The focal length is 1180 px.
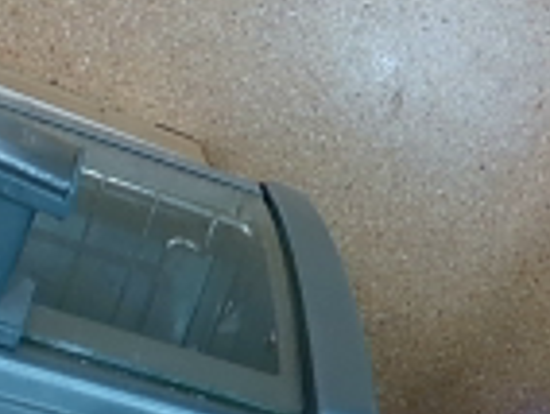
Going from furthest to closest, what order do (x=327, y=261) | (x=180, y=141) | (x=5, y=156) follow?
(x=180, y=141), (x=327, y=261), (x=5, y=156)

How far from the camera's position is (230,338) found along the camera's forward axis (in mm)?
347

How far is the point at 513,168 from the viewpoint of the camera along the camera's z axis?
0.545 metres

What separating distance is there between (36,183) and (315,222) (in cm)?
15.4

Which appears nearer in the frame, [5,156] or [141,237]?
[5,156]

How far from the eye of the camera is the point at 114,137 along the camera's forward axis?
43.7 cm

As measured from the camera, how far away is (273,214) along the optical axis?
0.410 m

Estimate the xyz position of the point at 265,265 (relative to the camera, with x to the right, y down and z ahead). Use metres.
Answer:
(-0.003, 0.018, 0.374)

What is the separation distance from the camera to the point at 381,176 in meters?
0.538

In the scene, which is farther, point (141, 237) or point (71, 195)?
point (141, 237)

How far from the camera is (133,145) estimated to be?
1.426 ft

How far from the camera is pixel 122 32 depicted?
1.675 ft

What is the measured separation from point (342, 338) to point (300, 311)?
1.9 centimetres

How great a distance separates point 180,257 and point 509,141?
20.6cm

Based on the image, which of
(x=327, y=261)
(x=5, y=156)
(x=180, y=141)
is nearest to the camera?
(x=5, y=156)

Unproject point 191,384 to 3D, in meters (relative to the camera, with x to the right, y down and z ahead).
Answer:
(-0.021, 0.045, 0.297)

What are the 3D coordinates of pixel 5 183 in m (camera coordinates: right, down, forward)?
(-0.060, -0.005, 0.264)

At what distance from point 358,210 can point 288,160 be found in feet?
0.132

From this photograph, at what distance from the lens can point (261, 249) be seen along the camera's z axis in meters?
0.385

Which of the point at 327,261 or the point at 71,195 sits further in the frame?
the point at 327,261

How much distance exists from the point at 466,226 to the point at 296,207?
155mm

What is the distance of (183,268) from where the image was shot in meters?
0.396

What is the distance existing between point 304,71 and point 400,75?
0.044m
